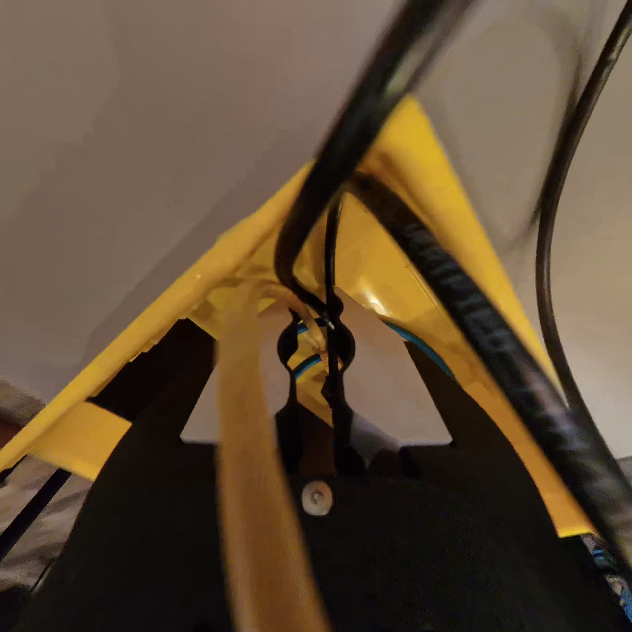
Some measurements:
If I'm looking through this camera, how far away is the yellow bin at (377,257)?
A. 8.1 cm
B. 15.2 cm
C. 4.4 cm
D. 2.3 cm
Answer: B.
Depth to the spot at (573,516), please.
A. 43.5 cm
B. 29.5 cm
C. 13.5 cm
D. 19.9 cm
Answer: C.
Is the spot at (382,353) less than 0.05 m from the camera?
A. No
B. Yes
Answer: A.
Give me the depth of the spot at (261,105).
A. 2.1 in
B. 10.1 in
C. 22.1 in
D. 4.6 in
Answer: D.
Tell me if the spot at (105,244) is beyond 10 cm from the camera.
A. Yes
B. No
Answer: A.
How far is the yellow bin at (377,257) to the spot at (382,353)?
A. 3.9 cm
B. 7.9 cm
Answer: B.
